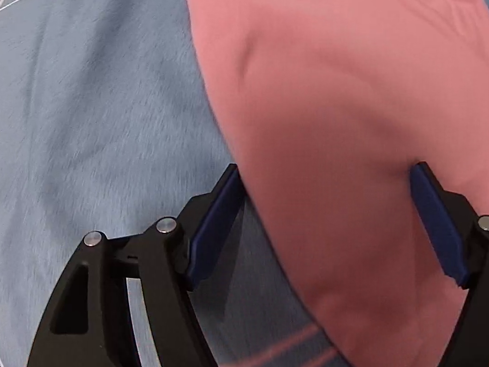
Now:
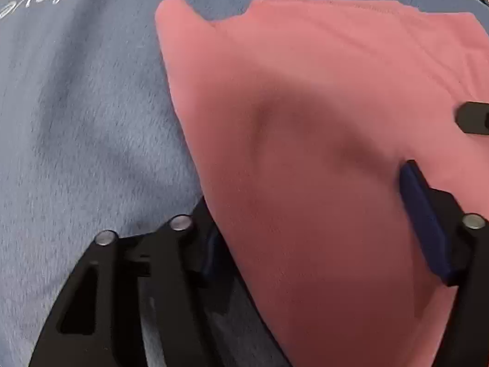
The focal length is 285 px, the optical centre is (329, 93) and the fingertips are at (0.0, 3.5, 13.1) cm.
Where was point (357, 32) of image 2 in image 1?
out of view
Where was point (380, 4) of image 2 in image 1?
out of view
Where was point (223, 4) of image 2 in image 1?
out of view
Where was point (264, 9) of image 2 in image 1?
out of view
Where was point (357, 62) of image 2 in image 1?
[349, 3]
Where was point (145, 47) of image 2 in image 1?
out of view
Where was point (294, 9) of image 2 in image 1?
out of view
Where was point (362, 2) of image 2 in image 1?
out of view
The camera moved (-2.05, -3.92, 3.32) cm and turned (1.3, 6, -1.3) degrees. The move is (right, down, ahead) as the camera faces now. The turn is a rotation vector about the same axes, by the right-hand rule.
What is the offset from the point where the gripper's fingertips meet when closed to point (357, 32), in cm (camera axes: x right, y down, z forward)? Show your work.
Match in image 1: out of view, so can't triangulate
Estimated depth ≈ 16.9 cm
Right of the camera = (x - centre x) × depth / focal length = (357 - 329) × 16.9 / 285 = 1.7 cm
Down from the camera = (y - centre y) × depth / focal length = (32 - 93) × 16.9 / 285 = -3.6 cm
Offset = (right, down, depth) - fingertips = (1.7, -3.6, 16.9) - (0.0, 3.5, 13.1) = (1.7, -7.1, 3.8) cm
Between the fingers? no
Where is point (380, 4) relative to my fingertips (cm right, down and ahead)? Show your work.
Match in image 1: out of view, so can't triangulate
Estimated depth ≈ 21.0 cm
Right of the camera ≈ 3.9 cm
Down from the camera ≈ -6.9 cm
Offset = (right, down, depth) - fingertips = (3.9, -6.9, 21.0) - (0.0, 3.5, 13.1) = (3.9, -10.4, 7.9) cm
Between the fingers? no
